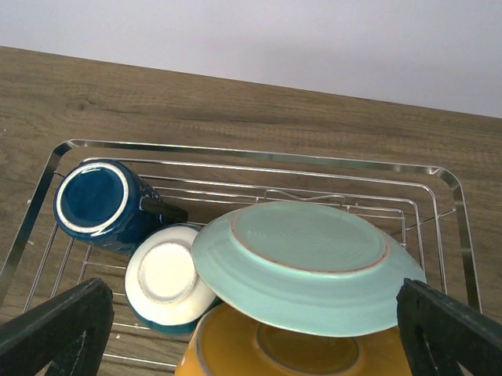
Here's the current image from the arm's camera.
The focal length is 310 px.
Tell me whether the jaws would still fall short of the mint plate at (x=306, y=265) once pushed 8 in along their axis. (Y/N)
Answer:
N
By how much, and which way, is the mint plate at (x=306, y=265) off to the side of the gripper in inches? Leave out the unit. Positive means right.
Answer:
1.5
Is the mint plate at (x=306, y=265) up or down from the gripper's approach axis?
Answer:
down
